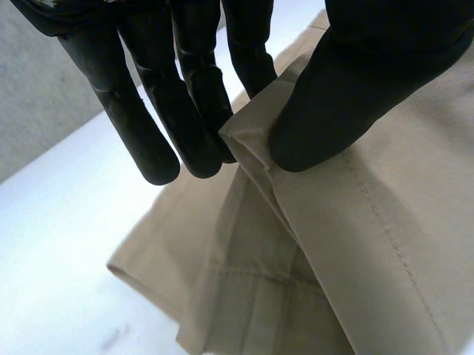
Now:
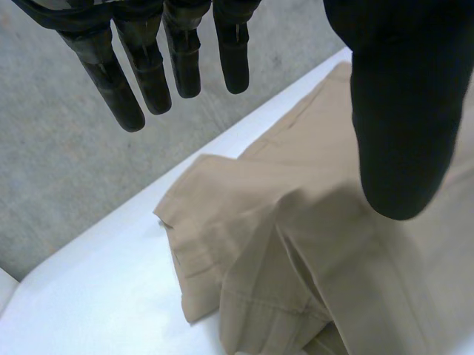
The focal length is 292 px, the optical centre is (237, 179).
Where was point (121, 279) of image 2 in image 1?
[67, 209]
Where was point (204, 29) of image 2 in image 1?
out of view
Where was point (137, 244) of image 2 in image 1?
[80, 178]
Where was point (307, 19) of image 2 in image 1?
out of view
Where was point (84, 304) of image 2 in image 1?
[34, 231]
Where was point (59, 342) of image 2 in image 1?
[14, 263]
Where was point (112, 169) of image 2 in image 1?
[45, 104]
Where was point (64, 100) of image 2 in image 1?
out of view
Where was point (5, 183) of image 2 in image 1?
out of view
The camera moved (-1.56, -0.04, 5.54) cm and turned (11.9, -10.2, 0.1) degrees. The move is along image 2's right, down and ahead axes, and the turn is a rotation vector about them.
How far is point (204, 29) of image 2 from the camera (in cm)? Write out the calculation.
Same point in image 1: out of view, so can't triangulate
Estimated depth ≈ 65.9 cm
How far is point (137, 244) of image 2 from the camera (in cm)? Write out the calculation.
Same point in image 1: (80, 178)
Lens distortion: small
Corrected for the turn = (80, 178) rotated by (-11.9, 10.2, -0.1) degrees = (140, 238)
Parallax in y = 238 - 244 = -6 px, too small to triangulate
Estimated depth ≈ 46.7 cm
